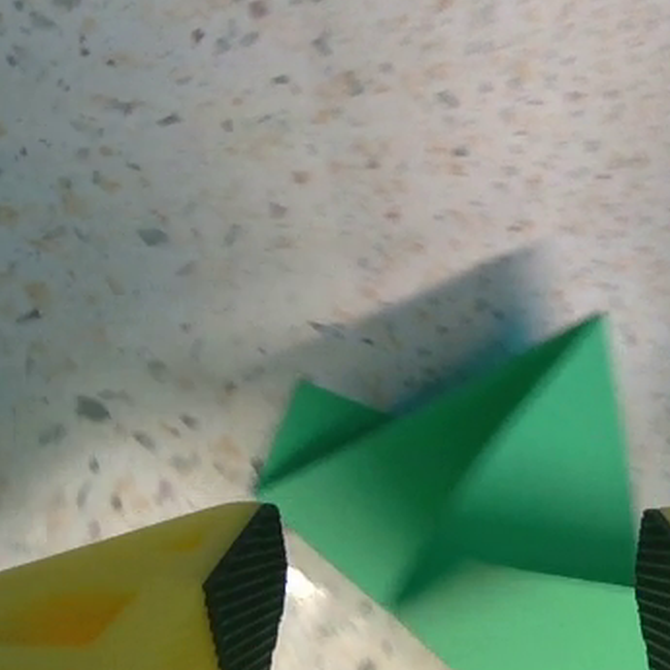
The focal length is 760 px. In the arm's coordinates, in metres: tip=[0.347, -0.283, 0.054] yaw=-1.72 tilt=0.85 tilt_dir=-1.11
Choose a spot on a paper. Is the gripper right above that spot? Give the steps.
Paper: at (490, 478)
Going straight down, the gripper lands at: (275, 461)
Gap right in the picture ~ 0.026 m
Gap up in the picture ~ -0.002 m
Picture right, in the arm's axes = (cos(yaw), sin(yaw)) = (cos(-1.72), sin(-1.72)) = (-0.149, -0.989)
Picture up, in the arm's axes = (-sin(yaw), cos(yaw)) = (0.989, -0.149)
Move = gap right * picture right + gap up * picture up = 0.026 * (-0.149, -0.989) + (-0.002) * (0.989, -0.149) = (-0.006, -0.025) m
Goal = tip + move = (0.347, -0.283) + (-0.006, -0.025) = (0.341, -0.308) m
Length of the move = sqrt((-0.006)**2 + (-0.025)**2) = 0.026 m
Lined up (within 0.02 m)? 0.026 >= 0.02, so no
